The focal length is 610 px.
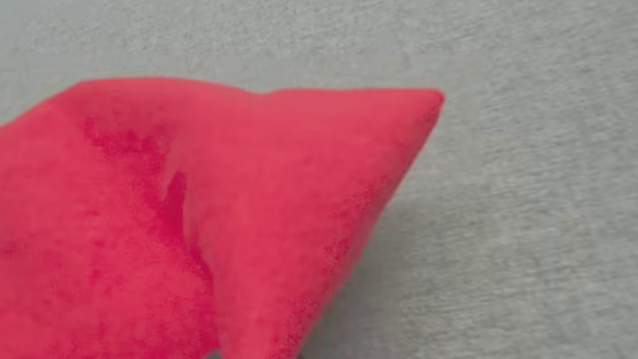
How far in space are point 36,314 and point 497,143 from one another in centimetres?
12.4

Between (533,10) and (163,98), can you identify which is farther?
(533,10)

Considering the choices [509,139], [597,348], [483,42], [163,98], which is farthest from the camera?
[483,42]

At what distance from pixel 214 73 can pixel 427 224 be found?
10.9cm

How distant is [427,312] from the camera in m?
0.136

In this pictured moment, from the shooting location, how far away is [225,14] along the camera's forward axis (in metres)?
0.265

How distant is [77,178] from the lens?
0.513ft

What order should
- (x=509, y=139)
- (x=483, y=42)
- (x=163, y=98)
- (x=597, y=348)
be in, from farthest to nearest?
(x=483, y=42) > (x=509, y=139) > (x=163, y=98) > (x=597, y=348)

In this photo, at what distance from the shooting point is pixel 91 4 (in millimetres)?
319

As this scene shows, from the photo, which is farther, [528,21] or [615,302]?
[528,21]

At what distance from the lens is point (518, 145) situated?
169 mm

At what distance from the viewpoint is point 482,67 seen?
0.197m

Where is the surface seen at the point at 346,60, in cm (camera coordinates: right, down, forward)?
(0.8, -3.8, 21.6)

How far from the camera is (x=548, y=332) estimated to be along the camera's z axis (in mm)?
128

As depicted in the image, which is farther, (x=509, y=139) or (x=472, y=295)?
(x=509, y=139)

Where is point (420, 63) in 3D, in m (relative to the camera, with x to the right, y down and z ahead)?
(0.030, -0.034, 0.205)

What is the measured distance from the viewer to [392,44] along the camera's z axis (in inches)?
8.55

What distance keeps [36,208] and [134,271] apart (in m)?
0.037

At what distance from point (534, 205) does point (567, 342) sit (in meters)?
0.038

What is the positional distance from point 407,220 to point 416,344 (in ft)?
0.117

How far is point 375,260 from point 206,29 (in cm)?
14.7

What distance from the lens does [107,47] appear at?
26.6cm

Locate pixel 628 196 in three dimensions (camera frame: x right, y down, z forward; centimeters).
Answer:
(7.0, 0.5, 15.1)
